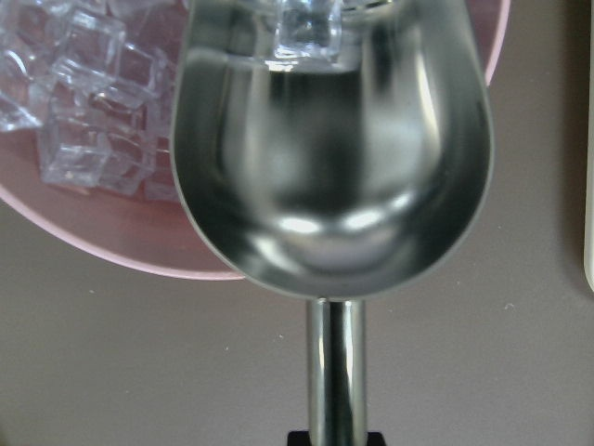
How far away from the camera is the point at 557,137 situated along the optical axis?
0.811 ft

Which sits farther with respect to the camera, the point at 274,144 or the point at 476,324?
the point at 476,324

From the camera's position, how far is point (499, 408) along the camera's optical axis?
26.5 cm

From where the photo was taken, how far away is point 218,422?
0.851 ft

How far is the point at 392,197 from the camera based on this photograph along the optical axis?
0.426 ft

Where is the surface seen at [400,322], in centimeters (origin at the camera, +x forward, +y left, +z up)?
(25.6, -6.1, -6.0)

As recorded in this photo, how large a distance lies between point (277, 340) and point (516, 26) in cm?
22.5

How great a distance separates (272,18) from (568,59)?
0.195m

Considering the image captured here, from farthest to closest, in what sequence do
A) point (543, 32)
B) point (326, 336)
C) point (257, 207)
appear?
1. point (543, 32)
2. point (257, 207)
3. point (326, 336)

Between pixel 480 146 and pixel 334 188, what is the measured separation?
4.9cm

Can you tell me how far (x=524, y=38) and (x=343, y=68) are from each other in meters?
0.163

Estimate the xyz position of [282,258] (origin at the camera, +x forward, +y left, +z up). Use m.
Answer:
(0.125, 0.005, -0.011)

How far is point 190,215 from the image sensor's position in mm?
129

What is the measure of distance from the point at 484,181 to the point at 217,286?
0.165m

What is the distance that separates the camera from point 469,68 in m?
0.140

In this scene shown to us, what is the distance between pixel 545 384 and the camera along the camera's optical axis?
0.865 ft

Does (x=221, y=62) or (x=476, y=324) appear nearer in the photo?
(x=221, y=62)

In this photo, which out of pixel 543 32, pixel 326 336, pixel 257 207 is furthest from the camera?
pixel 543 32

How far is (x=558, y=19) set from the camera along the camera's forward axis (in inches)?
9.45

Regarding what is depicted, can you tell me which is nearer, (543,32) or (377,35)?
(377,35)

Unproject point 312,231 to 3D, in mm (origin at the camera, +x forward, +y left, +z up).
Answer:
(127, -4, -3)

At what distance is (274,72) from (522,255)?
194 mm

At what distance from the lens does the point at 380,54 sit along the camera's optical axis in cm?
13.7
